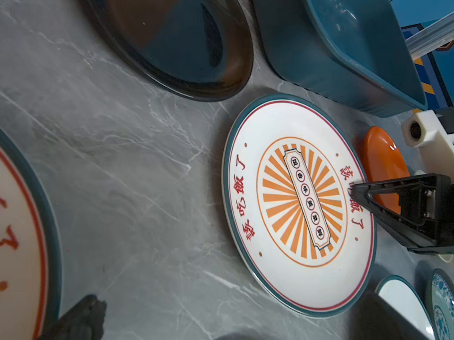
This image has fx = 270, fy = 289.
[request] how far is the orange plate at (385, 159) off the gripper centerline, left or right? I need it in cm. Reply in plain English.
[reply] Relative to the jaws, the side-to-side position of the orange plate at (385, 159) is 24.5 centimetres right.
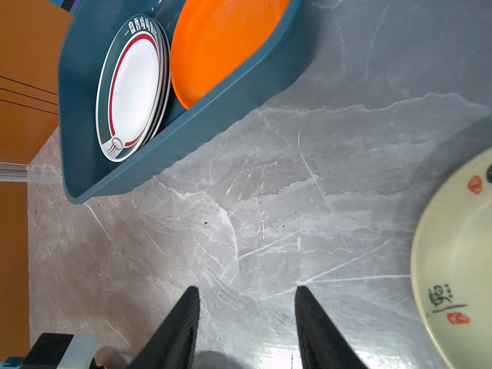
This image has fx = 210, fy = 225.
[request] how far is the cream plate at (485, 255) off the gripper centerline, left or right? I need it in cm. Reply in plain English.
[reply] Relative to the jaws, the side-to-side position of the cream plate at (485, 255) is 13.5 centimetres right.
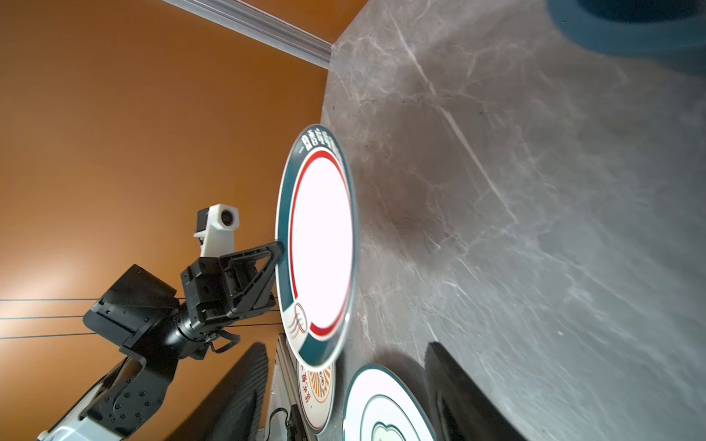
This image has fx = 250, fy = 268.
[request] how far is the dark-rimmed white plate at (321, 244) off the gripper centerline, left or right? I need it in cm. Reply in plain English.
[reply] Relative to the jaws, the side-to-side position of the dark-rimmed white plate at (321, 244) is 1.8 centimetres left.
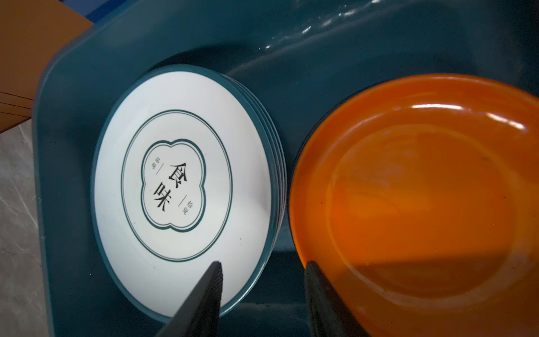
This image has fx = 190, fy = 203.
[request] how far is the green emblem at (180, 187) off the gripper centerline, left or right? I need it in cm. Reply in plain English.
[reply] Relative to the jaws, the side-to-side position of the green emblem at (180, 187) is 6.4 centimetres left.
